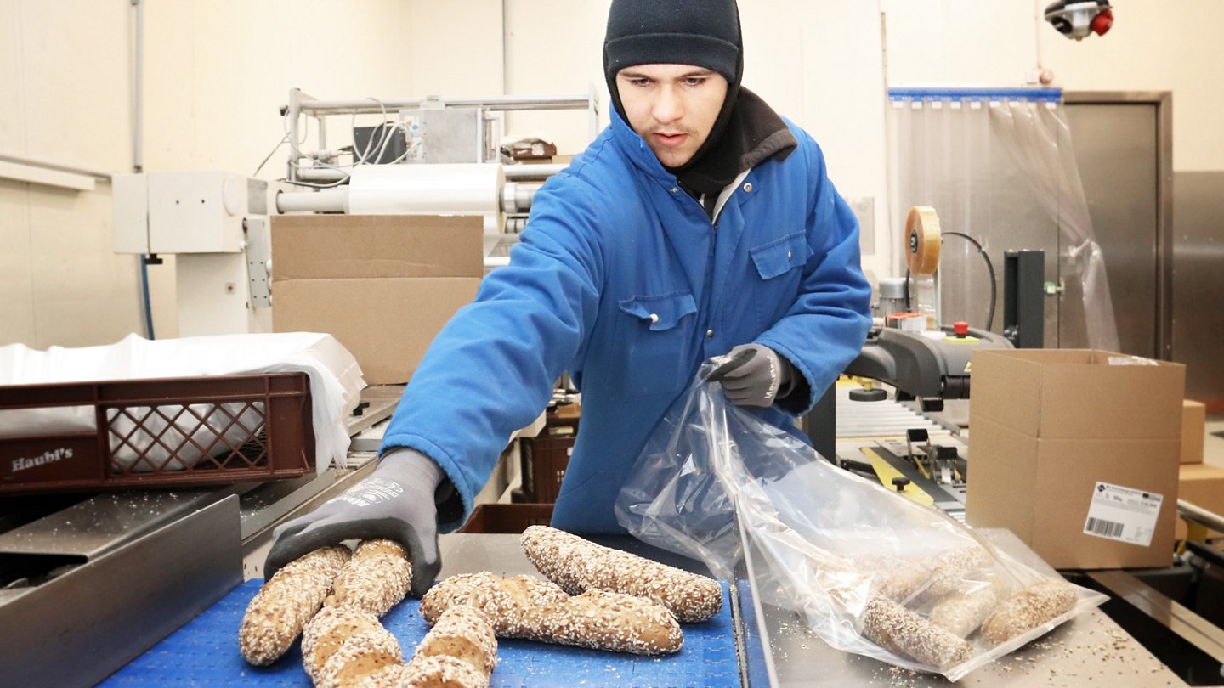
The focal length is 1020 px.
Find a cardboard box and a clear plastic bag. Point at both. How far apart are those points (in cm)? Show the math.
Cardboard box: pixel (1076, 454), depth ≈ 178.1 cm
Clear plastic bag: pixel (836, 544), depth ≈ 122.6 cm
Offset in the image plane ≈ 54.4 cm
Depth offset = 178.1 − 122.6 = 55.5 cm
Distance = √(offset in the image plane² + depth offset²) = √(54.4² + 55.5²) = 77.7 cm
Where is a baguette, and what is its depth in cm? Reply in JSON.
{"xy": [558, 613], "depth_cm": 105.3}
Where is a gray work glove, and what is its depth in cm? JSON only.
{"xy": [373, 516], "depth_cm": 107.9}
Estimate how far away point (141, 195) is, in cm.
224.6
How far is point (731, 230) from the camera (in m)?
1.67
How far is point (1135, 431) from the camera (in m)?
1.77
